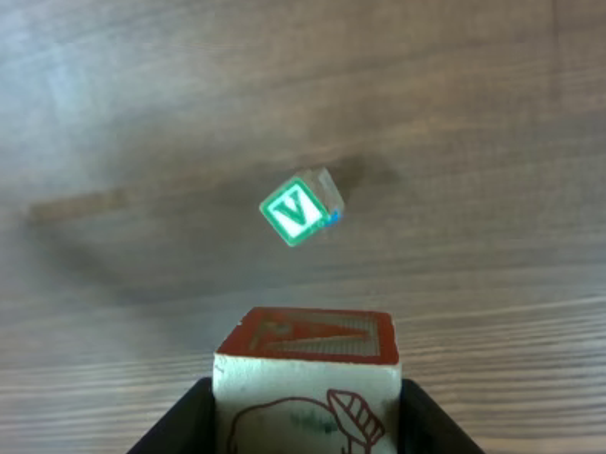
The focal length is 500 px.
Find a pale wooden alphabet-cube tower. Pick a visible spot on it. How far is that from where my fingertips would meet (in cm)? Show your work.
Where the fingertips would meet: pixel (307, 402), depth ≈ 9.5 cm
Pale wooden alphabet-cube tower: pixel (307, 367), depth ≈ 8.2 cm
Forward = object depth - fingertip depth = 8.2 - 9.5 = -1.3 cm
Right of the fingertips ≈ 0.0 cm
Down from the fingertips ≈ -1.0 cm
Total distance = √(forward² + right² + down²) = √((-1.3)² + 0.0² + (-1.0)²) = 1.6 cm
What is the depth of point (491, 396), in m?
0.351
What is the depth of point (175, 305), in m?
0.375
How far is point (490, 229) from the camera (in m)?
0.317
